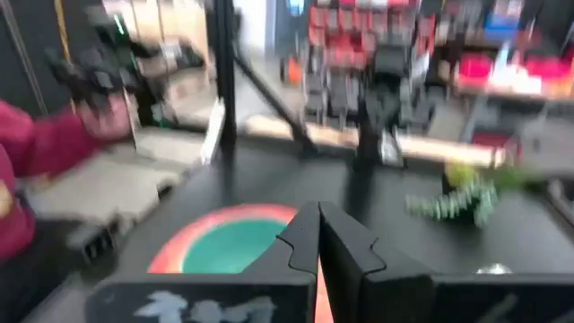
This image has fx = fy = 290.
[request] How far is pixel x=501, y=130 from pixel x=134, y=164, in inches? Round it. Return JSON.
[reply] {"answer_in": 128}
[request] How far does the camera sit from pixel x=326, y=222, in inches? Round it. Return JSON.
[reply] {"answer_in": 3}
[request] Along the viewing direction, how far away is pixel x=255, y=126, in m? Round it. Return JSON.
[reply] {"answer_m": 0.82}
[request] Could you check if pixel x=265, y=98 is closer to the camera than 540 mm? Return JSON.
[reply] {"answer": false}
